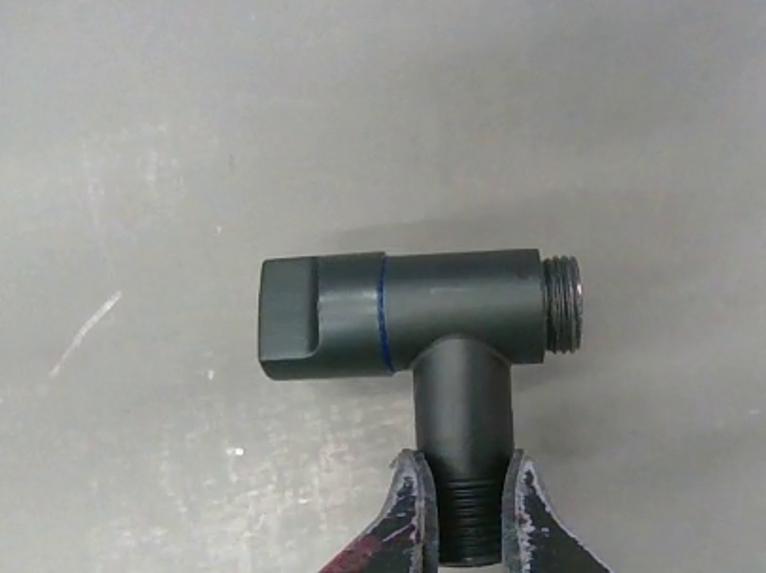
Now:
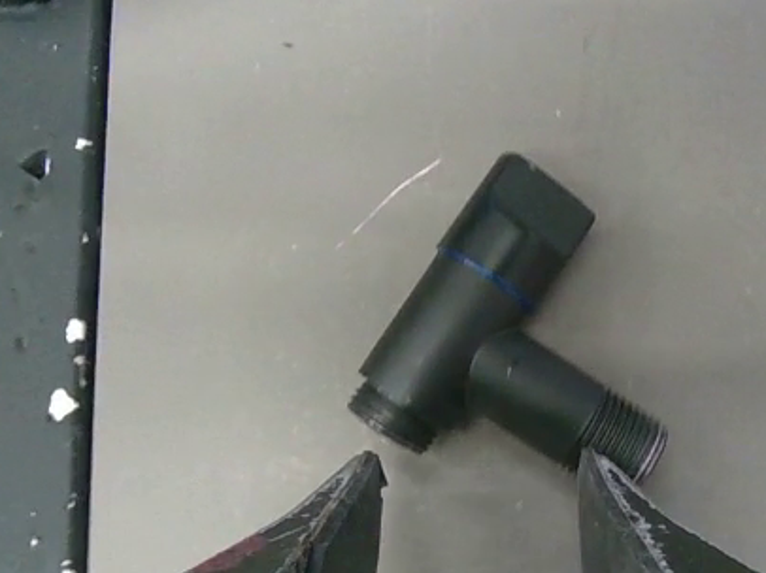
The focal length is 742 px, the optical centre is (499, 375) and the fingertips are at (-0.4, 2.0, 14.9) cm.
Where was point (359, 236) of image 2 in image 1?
[60, 376]
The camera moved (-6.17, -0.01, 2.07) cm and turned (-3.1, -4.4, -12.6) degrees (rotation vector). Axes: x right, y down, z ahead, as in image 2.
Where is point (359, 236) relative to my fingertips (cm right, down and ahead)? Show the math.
Match in image 1: (60, 376)
Lens distortion: small
With the camera's turn undone = (60, 376) rotated by (3.1, 4.4, 12.6) degrees = (146, 251)
Shift in x = 146 - 359 = -213 px
Pixels from centre = 146 - 499 = -353 px
Depth = (focal length × move right - pixels from centre × move ahead) / shift = (742 × (-6.17) - (-353) × 2.07) / (-213) = (-4578.14 - (-730.71)) / (-213) = -3847.43 / (-213) = 18.1 cm
Right of the camera = (x - centre x) × depth / focal length = (359 - 499) × 18.1 / 742 = -3.4 cm
Down from the camera = (y - centre y) × depth / focal length = (236 - 375) × 18.1 / 742 = -3.4 cm
Offset = (right, down, depth) - fingertips = (-3.4, -3.4, 18.1) - (-0.4, 2.0, 14.9) = (-3.0, -5.4, 3.2) cm
Between the fingers? no
